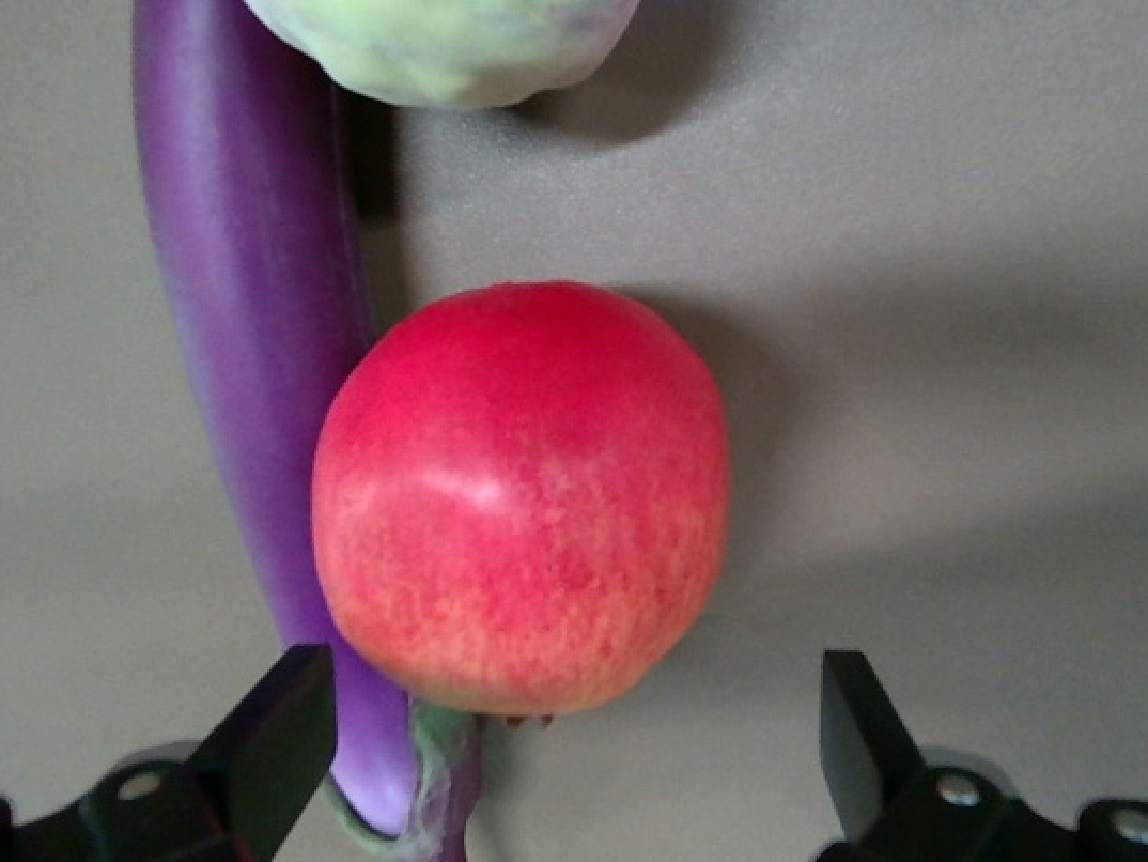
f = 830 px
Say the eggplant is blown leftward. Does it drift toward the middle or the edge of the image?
the edge
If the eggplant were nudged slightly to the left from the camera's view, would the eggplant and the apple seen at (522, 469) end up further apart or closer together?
further apart
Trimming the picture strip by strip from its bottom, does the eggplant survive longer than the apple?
yes
